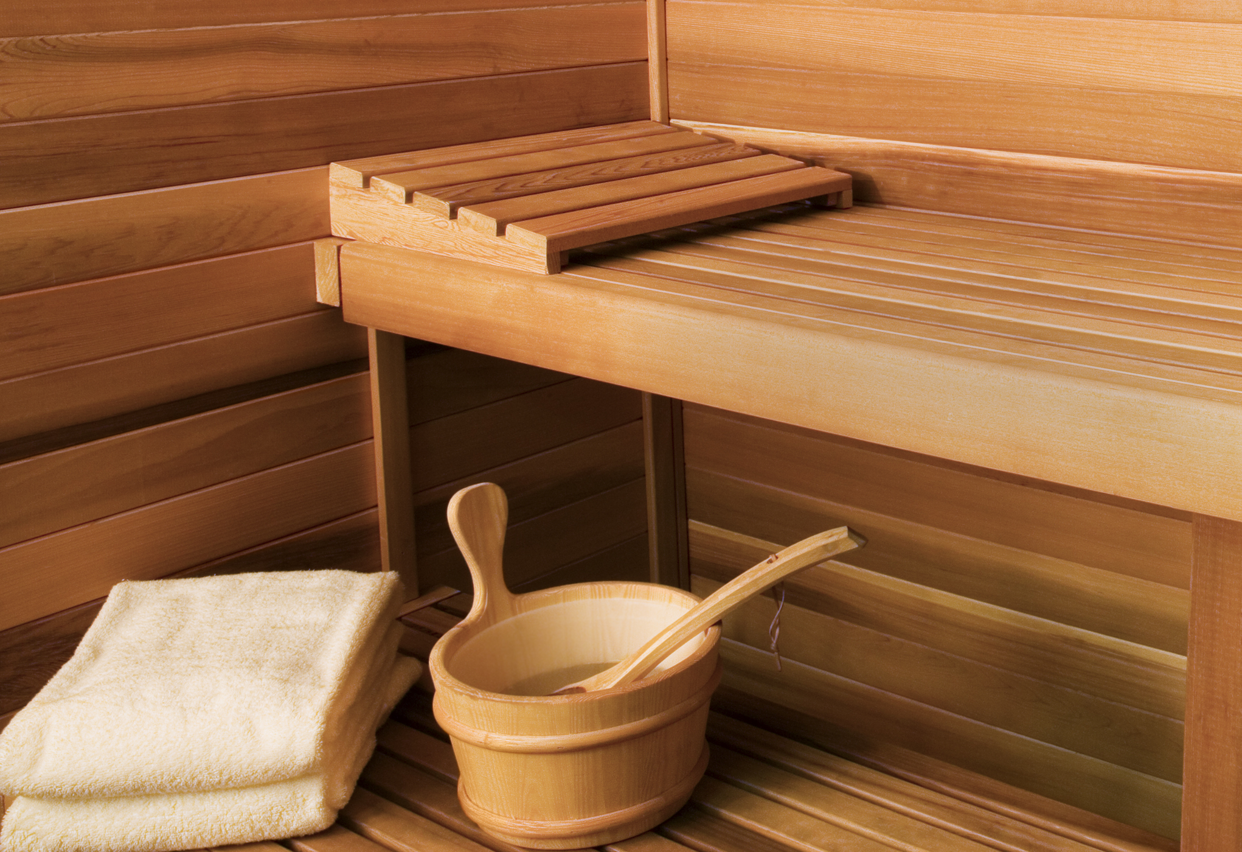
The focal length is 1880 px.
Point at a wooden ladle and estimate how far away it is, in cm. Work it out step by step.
Position in the image: (721, 606)
Edges: (551, 693), (847, 529)
Span in pixels = √((847 − 551)² + (693 − 529)²) = 338 px
Physical span ≈ 28.6 cm
Distance from the camera = focal length × physical span ÷ span in pixels = 1880 × 28.6 ÷ 338 = 159.1 cm
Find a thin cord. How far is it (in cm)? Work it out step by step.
Position in the image: (777, 621)
Edges: (777, 670), (779, 583)
Span in pixels = √((779 − 777)² + (670 − 583)²) = 87 px
Physical span ≈ 7.3 cm
Distance from the camera = focal length × physical span ÷ span in pixels = 1880 × 7.3 ÷ 87 = 157.7 cm
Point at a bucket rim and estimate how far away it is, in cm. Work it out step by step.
Position in the image: (562, 700)
Edges: (427, 667), (718, 635)
Span in pixels = √((718 − 427)² + (667 − 635)²) = 293 px
Physical span ≈ 24.6 cm
Distance from the camera = focal length × physical span ÷ span in pixels = 1880 × 24.6 ÷ 293 = 157.8 cm
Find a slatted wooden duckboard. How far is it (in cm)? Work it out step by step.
Position in the image: (562, 193)
Edges: (334, 207), (845, 174)
Span in pixels = √((845 − 334)² + (207 − 174)²) = 512 px
Physical span ≈ 50.9 cm
Distance from the camera = focal length × physical span ÷ span in pixels = 1880 × 50.9 ÷ 512 = 186.9 cm
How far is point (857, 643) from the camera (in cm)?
219.9
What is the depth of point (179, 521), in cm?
186.7
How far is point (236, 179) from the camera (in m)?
1.833
